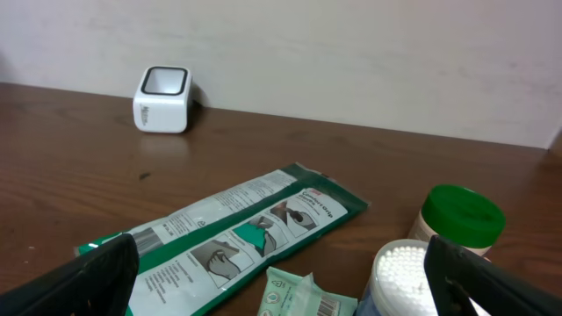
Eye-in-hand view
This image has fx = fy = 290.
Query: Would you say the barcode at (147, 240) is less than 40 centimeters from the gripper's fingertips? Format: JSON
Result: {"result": true}
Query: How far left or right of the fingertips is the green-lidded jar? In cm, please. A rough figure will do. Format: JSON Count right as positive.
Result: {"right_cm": 16}
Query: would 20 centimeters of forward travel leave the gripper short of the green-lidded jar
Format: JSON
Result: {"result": false}
